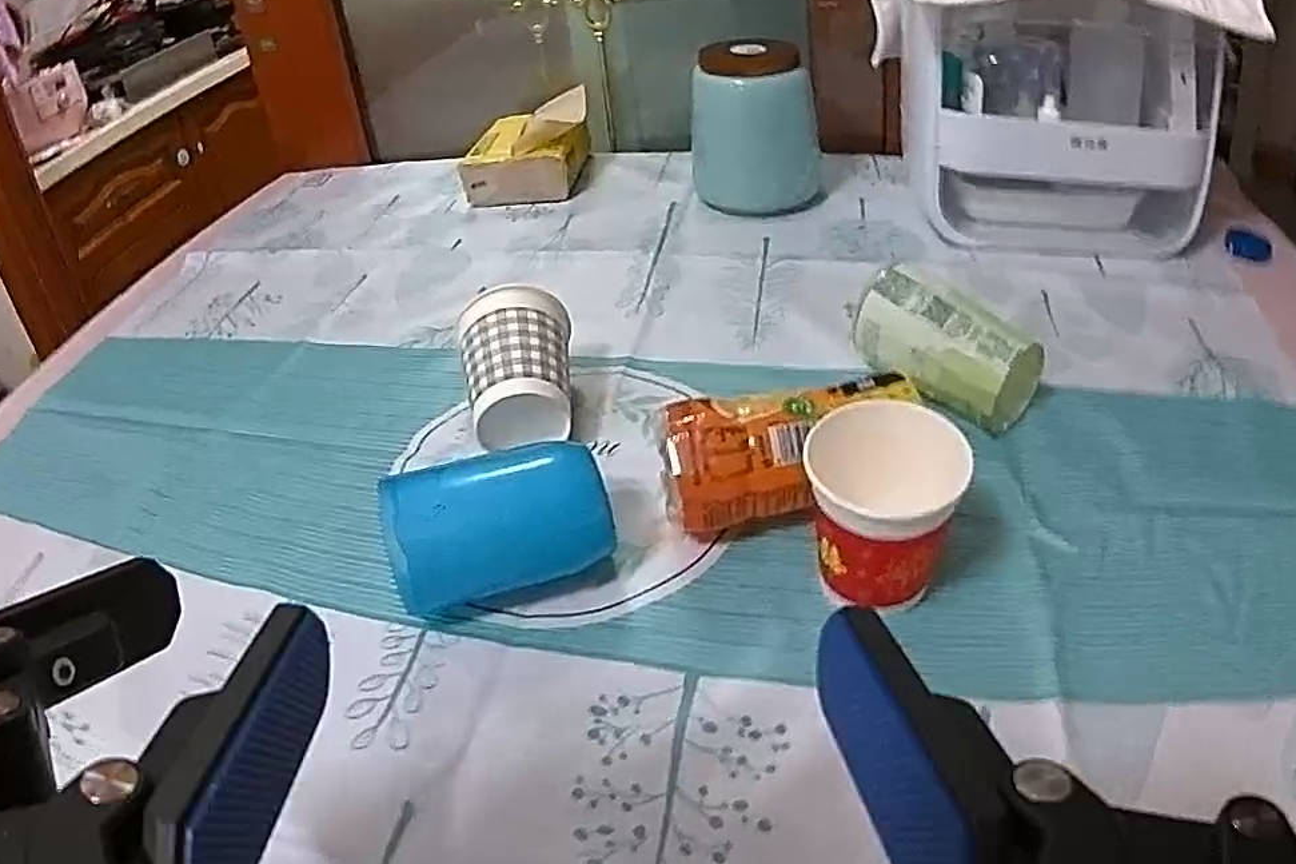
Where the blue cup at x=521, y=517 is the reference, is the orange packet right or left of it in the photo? Right.
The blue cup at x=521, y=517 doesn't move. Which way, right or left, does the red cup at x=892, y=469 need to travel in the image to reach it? Left.
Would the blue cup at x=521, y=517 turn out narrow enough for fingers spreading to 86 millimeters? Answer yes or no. Yes.
